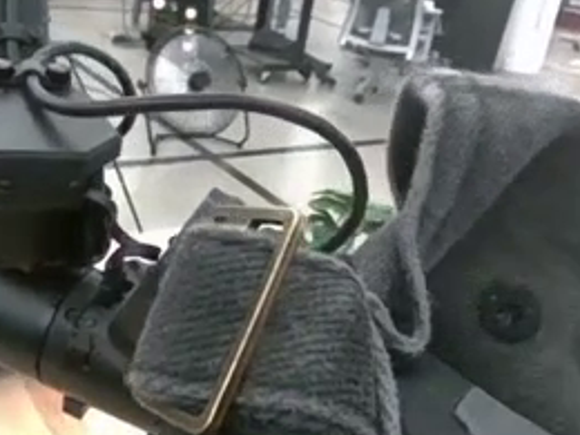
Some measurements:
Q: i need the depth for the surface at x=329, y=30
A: approximately 5169 millimetres
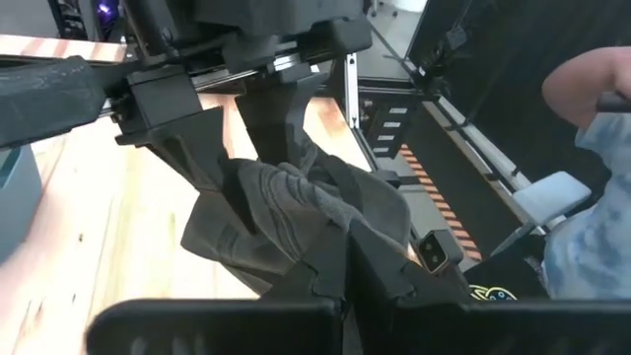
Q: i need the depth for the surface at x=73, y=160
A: approximately 451 millimetres
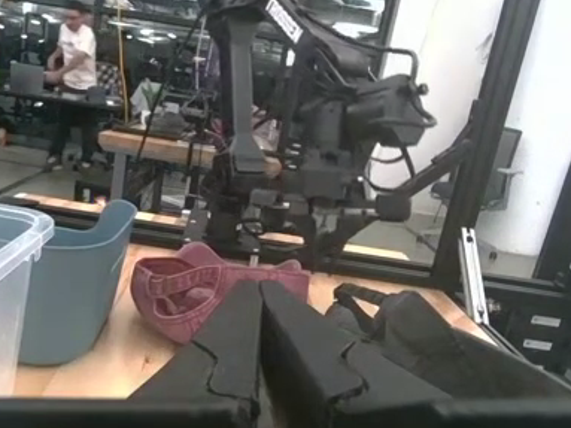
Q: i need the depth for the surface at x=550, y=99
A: approximately 3609 millimetres
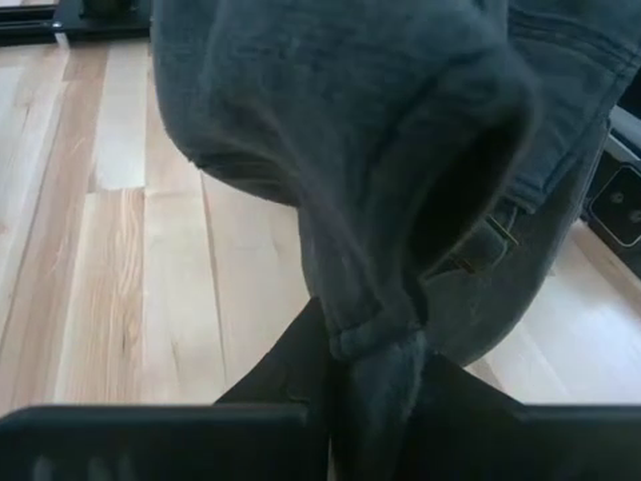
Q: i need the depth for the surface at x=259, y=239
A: approximately 301 millimetres
